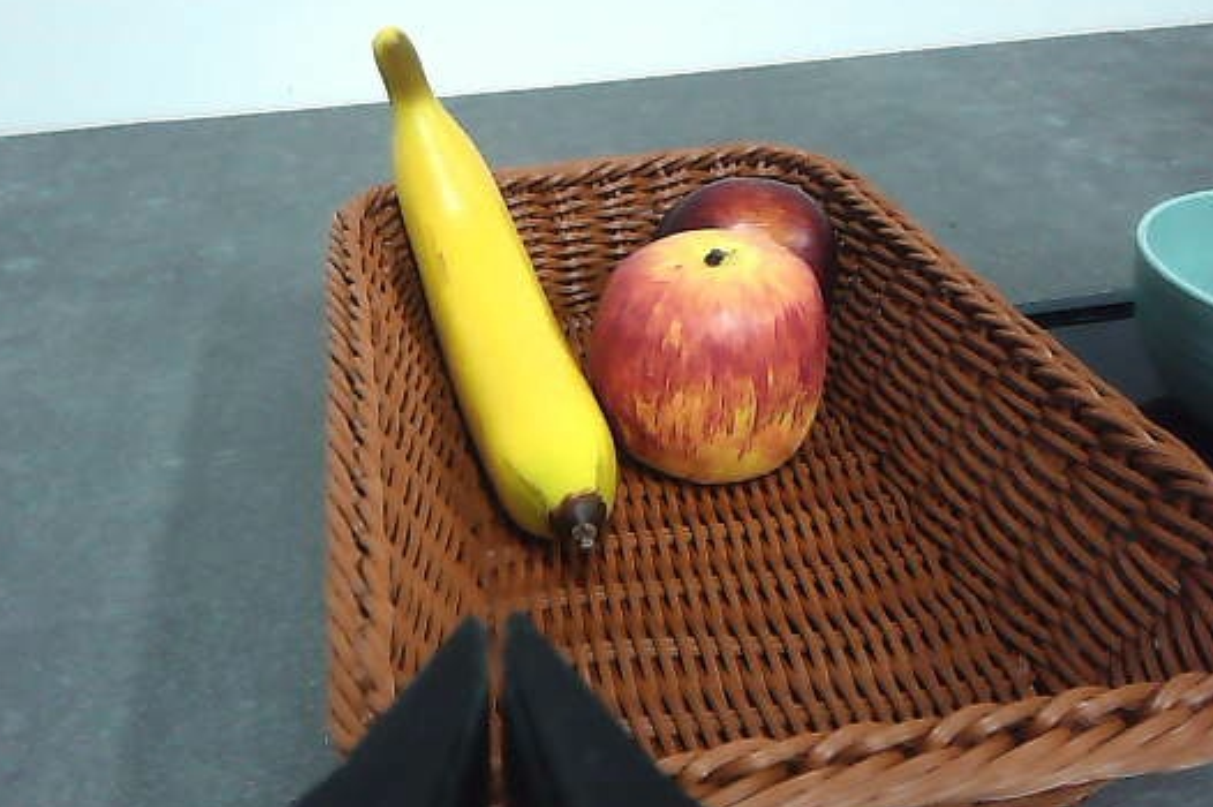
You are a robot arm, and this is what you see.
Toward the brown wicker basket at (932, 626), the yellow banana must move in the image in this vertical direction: down.
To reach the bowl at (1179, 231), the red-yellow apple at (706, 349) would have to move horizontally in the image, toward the right.
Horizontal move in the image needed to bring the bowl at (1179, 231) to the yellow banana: left.
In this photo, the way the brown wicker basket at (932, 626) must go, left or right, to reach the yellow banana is left.
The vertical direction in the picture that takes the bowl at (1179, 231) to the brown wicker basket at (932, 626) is down.
